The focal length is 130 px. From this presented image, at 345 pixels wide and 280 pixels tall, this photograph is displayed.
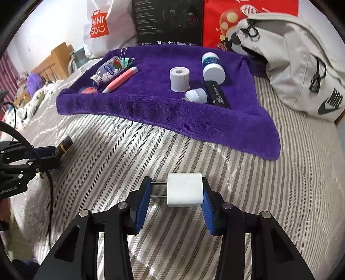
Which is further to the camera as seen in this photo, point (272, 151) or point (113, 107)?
point (113, 107)

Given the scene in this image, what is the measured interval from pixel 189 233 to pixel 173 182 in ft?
0.173

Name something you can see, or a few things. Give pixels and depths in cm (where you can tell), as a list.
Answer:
- grey backpack (297, 60)
- black case (216, 96): 16.6 cm
- white plug charger (185, 189): 9.9 cm

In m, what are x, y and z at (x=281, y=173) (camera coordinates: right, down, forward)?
(0.130, 0.032, 0.122)

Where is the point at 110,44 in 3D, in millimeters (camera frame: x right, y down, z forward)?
(-208, -334, 298)

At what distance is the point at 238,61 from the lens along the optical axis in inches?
8.11

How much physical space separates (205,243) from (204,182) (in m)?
0.060

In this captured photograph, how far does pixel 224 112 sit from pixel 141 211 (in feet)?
0.368

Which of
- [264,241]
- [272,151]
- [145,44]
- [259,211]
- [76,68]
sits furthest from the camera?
[76,68]

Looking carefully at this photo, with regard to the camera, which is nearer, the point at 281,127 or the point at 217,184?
the point at 217,184

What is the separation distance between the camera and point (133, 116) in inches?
6.45

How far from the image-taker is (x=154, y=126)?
16.4 centimetres

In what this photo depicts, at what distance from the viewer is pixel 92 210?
0.111 metres

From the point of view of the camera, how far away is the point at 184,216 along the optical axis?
0.110m

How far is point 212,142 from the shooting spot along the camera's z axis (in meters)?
0.144

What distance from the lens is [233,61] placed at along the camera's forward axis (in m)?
0.216

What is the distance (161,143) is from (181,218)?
0.276ft

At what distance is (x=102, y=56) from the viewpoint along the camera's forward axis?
0.352 metres
